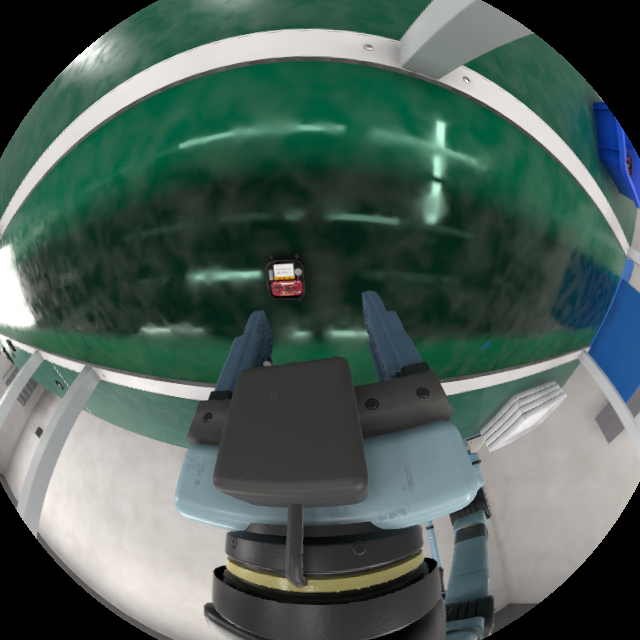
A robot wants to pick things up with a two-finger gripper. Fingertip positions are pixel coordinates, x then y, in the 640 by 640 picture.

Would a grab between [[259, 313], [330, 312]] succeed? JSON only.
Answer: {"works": false, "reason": "misses"}

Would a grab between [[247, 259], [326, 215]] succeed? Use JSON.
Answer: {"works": false, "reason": "misses"}

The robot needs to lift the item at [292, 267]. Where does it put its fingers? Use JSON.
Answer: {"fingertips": [[257, 277], [316, 276]]}

